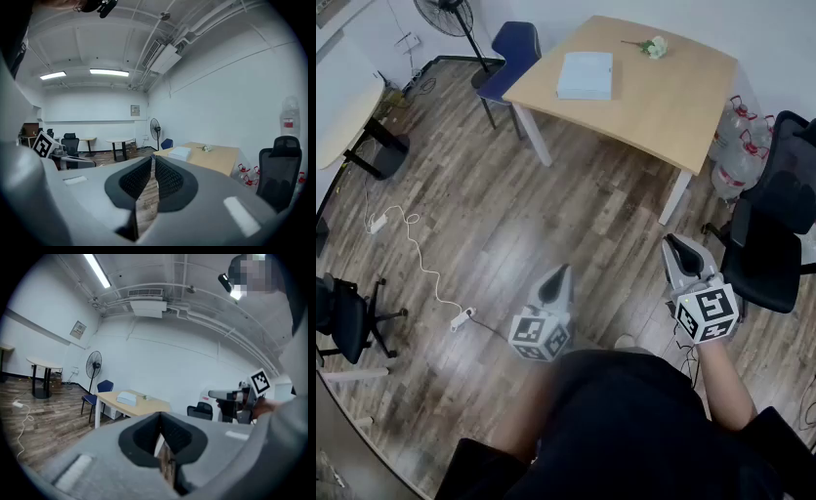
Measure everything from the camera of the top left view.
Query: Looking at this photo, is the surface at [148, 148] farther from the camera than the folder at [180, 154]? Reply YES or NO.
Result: YES
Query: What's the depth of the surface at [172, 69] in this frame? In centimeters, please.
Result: 228.8 centimeters
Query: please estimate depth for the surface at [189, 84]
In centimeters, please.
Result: 174.0 centimeters
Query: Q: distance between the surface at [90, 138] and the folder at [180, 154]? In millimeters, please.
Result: 3618 millimeters
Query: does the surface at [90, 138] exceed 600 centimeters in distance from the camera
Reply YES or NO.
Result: NO
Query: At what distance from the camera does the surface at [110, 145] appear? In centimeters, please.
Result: 326.2 centimeters
